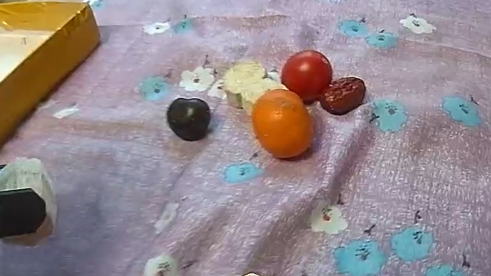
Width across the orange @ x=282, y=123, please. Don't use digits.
Three centimetres.
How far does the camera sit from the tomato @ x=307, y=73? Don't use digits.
Twenty-two centimetres.
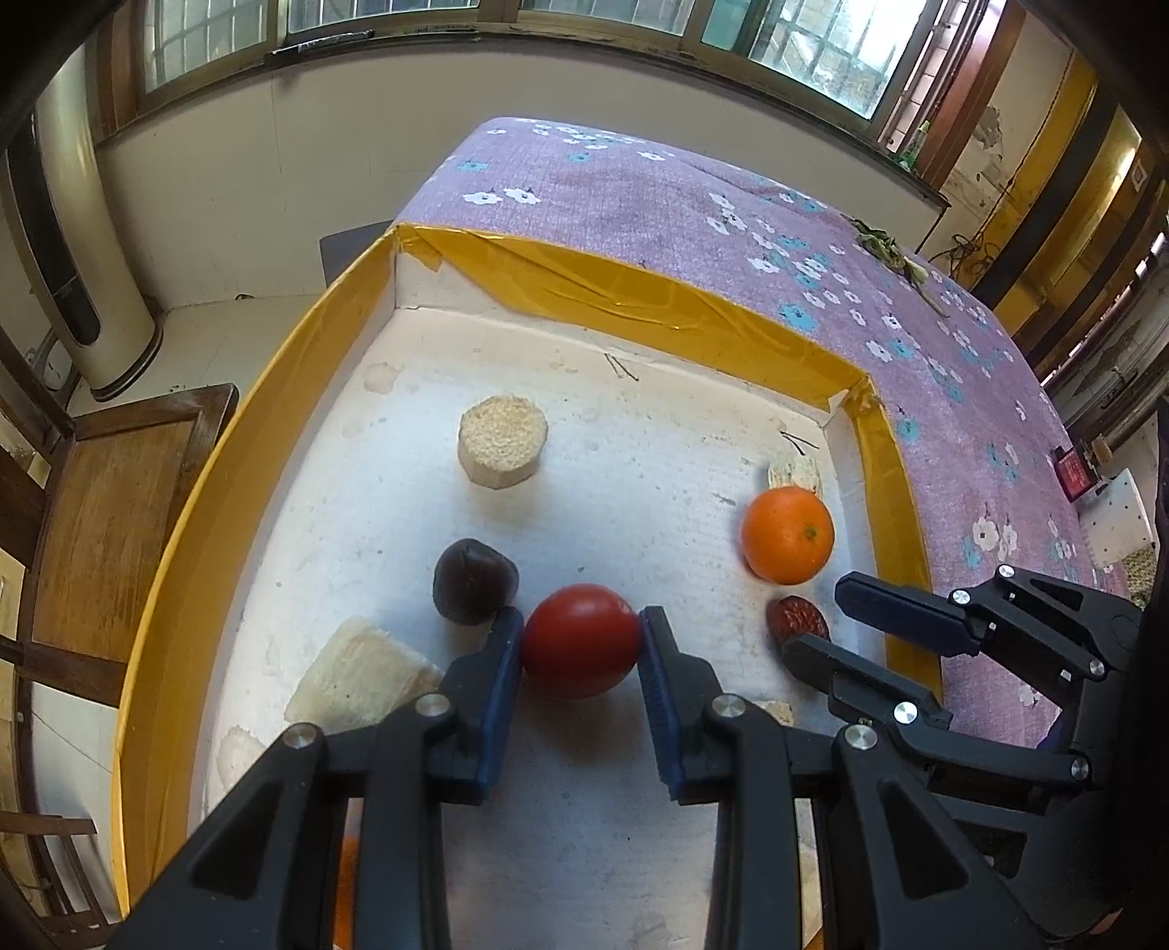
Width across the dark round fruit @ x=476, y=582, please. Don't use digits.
Two centimetres.
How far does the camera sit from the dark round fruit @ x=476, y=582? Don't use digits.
Eleven centimetres.
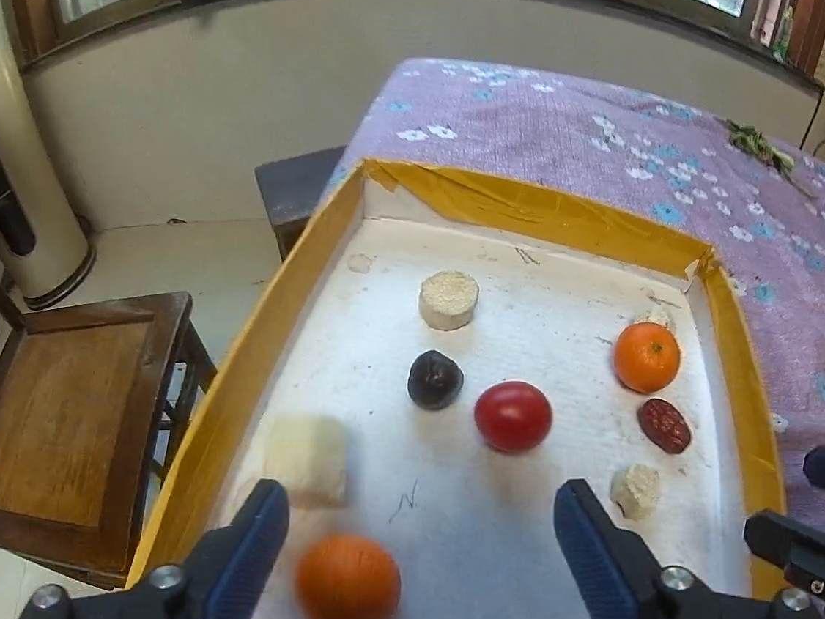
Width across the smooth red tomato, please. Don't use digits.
Three centimetres.
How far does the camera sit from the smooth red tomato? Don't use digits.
Seventeen centimetres.
